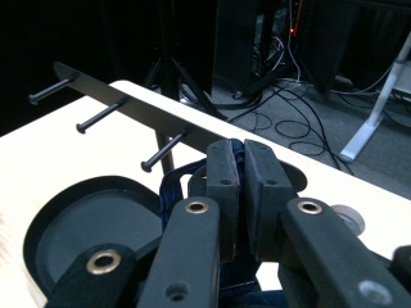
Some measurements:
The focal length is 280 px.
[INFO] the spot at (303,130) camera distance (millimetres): 1516
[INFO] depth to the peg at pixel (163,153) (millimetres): 190
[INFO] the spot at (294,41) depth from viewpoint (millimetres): 1756
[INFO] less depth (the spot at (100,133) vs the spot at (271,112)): spot at (100,133)
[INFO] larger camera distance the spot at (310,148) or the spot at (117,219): spot at (310,148)
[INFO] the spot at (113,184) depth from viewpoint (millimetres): 395
